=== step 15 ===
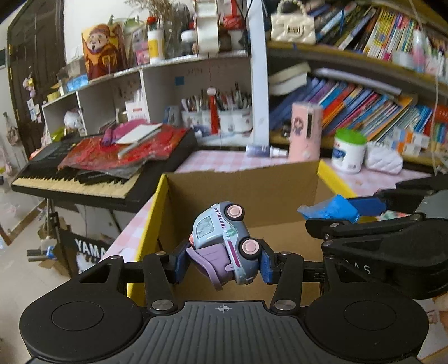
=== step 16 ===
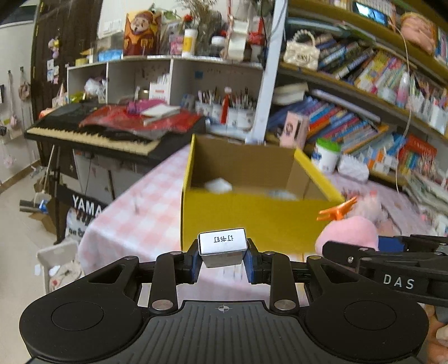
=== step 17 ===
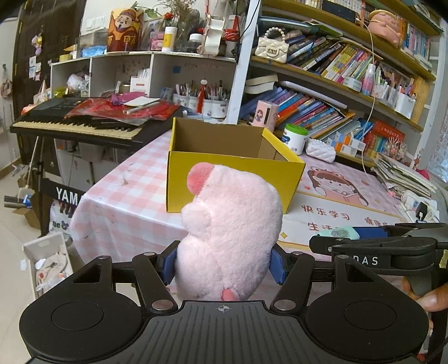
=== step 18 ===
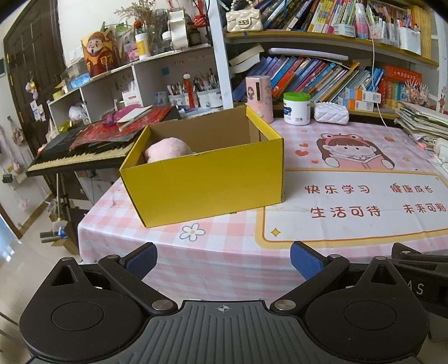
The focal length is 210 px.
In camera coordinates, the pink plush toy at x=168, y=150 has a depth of 32.3 cm.
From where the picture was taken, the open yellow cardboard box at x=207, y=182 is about 29.9 cm away.
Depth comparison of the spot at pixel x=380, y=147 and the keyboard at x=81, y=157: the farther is the keyboard at x=81, y=157.
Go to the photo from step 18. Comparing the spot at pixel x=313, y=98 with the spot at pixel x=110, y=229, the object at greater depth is the spot at pixel x=313, y=98.
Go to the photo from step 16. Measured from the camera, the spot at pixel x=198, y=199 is 25.2 cm away.
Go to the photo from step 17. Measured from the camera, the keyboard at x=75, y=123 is 63.9 cm away.
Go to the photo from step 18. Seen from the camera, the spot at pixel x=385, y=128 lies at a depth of 58.4 cm.
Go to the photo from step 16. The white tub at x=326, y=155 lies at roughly 62.1 cm from the camera.
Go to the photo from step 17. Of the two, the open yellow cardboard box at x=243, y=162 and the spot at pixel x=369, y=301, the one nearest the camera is the spot at pixel x=369, y=301.
